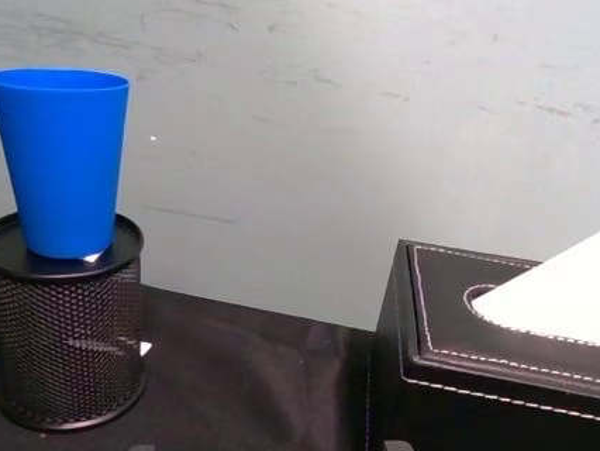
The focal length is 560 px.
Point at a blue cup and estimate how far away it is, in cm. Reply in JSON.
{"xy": [62, 116], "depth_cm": 23.0}
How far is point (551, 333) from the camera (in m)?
0.253
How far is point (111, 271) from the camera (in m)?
0.263
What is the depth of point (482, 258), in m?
0.318
